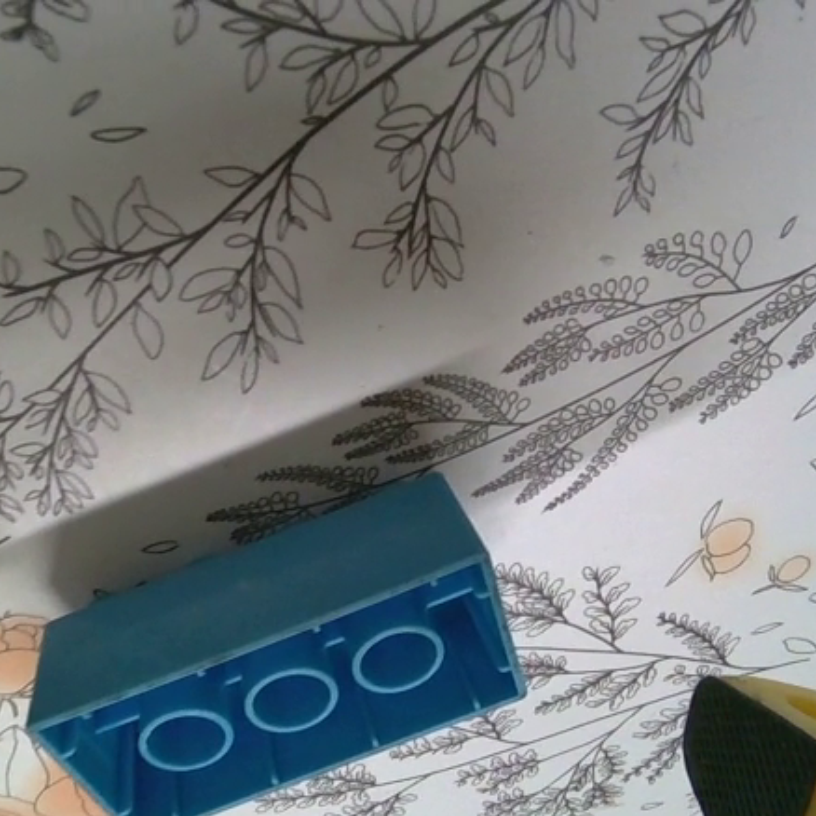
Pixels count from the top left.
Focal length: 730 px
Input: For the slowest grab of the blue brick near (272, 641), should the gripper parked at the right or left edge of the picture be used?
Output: right
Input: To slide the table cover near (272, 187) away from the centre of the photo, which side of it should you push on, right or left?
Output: right
